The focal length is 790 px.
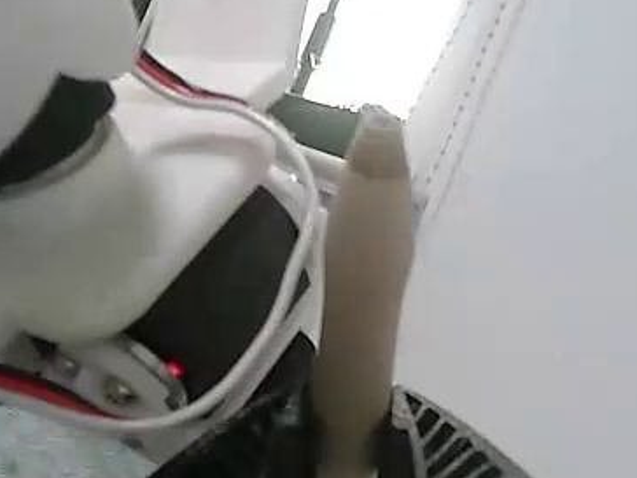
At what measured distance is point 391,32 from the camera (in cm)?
93.1

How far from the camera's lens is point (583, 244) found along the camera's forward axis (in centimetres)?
50.4

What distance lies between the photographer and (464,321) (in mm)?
547

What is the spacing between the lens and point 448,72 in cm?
63.9

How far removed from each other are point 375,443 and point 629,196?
421 millimetres

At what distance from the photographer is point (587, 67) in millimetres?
547

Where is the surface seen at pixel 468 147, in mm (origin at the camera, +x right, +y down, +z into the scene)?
(115, -70, 598)

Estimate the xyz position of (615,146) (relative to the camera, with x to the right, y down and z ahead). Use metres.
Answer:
(0.198, -0.062, 0.511)

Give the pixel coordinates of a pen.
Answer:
(357, 275)

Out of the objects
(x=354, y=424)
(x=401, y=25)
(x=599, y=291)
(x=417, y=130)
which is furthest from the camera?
(x=401, y=25)

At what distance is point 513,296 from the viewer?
0.527m

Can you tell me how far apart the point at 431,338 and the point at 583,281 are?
0.121 meters

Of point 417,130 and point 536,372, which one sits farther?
point 417,130

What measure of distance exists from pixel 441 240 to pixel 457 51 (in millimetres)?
166

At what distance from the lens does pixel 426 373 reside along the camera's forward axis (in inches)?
21.91

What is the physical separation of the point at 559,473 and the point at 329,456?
39.0cm

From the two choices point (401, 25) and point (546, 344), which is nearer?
point (546, 344)

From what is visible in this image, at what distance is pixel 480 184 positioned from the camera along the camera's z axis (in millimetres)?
578
